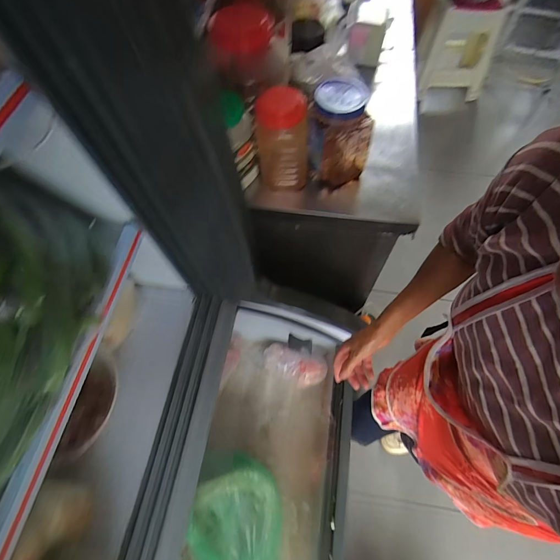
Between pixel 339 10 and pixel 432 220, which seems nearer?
pixel 339 10

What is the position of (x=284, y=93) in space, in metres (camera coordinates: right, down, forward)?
(0.009, -0.325, 0.560)

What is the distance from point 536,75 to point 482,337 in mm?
2233

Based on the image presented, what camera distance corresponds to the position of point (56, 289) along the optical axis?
0.367 m

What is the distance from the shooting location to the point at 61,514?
451 mm

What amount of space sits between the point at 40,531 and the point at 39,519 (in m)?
0.014

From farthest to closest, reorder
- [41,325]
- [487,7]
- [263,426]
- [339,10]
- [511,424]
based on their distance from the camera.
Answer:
[487,7] → [339,10] → [263,426] → [41,325] → [511,424]

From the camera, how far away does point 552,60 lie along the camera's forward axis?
1.683 meters

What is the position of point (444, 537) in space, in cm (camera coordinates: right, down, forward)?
(54.1, 84.4, 102.7)

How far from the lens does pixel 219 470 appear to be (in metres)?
0.674

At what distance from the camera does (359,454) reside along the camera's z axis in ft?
3.841

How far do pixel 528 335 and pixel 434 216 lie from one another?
1420 mm

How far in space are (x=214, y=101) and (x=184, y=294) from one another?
0.394 meters

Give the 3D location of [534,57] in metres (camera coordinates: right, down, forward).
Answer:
(1.366, -1.194, 1.652)

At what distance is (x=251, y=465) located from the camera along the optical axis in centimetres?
70.9

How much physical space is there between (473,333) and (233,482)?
0.595m

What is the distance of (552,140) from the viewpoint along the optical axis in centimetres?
22.7

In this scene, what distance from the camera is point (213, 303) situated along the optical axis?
0.631 metres

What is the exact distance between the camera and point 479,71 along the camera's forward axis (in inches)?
70.49

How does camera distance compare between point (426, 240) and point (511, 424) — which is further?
point (426, 240)

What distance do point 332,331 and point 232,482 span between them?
0.380m

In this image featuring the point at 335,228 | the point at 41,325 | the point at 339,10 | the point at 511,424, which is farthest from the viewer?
the point at 339,10

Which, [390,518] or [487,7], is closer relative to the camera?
[390,518]
